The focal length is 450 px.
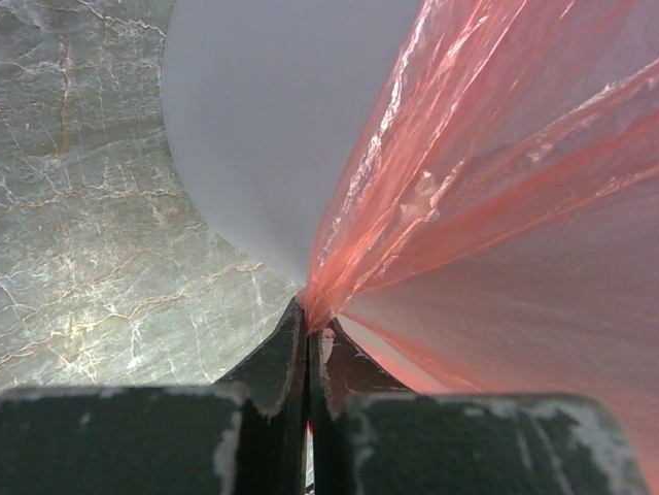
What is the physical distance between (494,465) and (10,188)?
18.8 cm

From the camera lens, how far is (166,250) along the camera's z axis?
0.705ft

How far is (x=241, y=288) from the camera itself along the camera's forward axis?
0.842 ft

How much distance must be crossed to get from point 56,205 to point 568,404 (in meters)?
0.19

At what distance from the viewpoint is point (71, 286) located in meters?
0.19

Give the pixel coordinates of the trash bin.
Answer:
[263, 124]

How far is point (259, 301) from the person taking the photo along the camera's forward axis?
10.66 inches

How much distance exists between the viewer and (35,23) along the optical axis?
0.505 ft

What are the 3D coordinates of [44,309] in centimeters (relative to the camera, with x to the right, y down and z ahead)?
(-11.9, 2.6, 18.0)

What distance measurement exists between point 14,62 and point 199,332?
14.9cm

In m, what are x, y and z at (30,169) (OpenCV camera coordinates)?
(-0.113, -0.030, 0.164)

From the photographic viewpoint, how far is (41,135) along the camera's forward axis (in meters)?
0.16

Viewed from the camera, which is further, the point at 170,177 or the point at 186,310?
the point at 186,310

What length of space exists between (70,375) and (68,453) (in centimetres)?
19.7

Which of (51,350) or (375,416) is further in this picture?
(51,350)

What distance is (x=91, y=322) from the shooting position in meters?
0.20

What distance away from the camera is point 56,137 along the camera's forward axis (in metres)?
0.17
